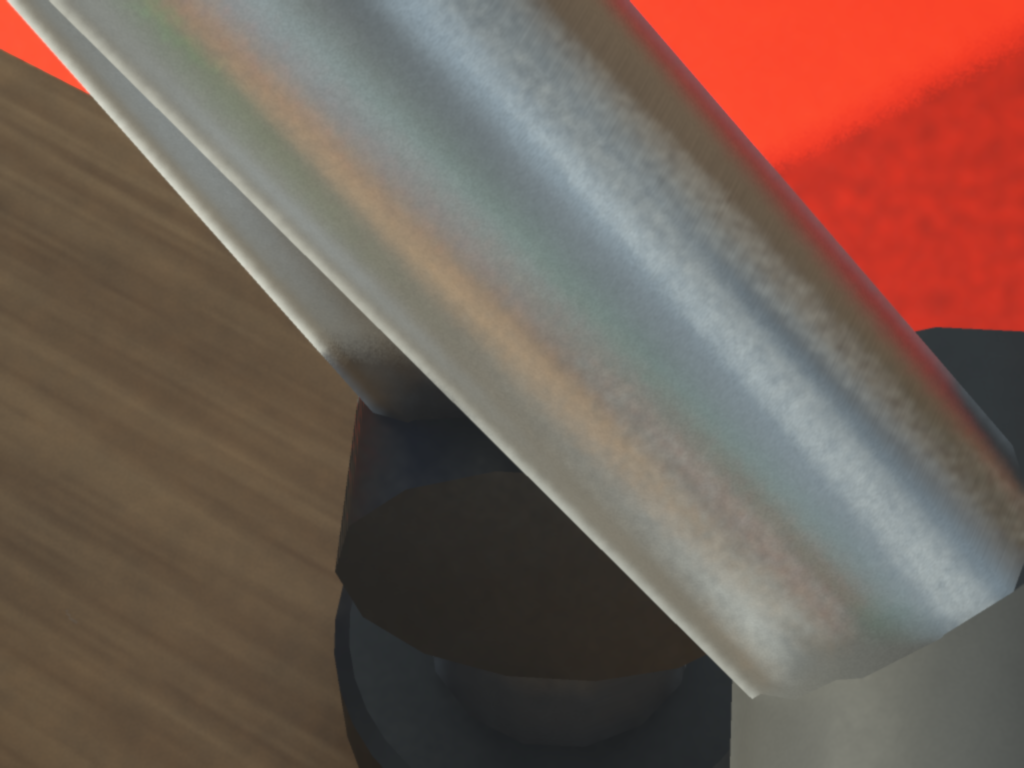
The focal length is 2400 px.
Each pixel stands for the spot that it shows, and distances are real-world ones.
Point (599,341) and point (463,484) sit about 8.5cm from each other.
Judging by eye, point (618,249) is 36.3cm from the camera.
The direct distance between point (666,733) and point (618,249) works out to 23.6cm.
